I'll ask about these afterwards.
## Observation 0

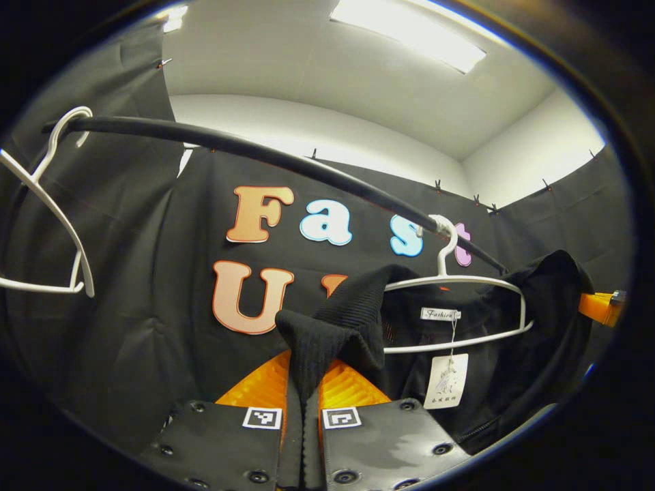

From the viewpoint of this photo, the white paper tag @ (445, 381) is nineteen centimetres away.
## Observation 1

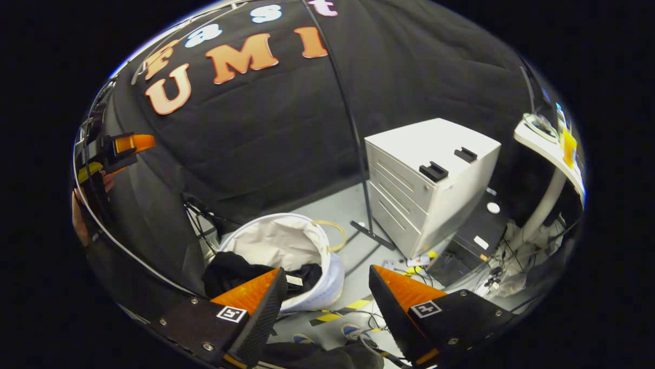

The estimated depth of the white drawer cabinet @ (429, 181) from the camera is forty-three centimetres.
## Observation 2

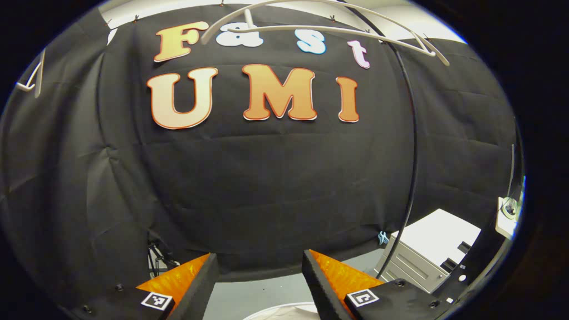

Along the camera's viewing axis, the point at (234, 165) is seventy-six centimetres out.
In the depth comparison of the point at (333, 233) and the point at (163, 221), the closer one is the point at (163, 221).
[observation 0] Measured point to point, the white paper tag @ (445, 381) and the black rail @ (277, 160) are thirty-two centimetres apart.
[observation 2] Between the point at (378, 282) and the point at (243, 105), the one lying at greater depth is the point at (243, 105).
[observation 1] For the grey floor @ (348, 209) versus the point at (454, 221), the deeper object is the grey floor @ (348, 209).
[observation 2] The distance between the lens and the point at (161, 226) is seventy-two centimetres.
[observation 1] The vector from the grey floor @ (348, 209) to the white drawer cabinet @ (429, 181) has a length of eighty-six centimetres.
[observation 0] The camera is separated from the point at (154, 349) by fifty-seven centimetres.
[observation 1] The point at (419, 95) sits one hundred ten centimetres from the camera.
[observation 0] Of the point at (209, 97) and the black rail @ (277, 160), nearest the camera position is the black rail @ (277, 160).
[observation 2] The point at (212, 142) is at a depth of seventy centimetres.
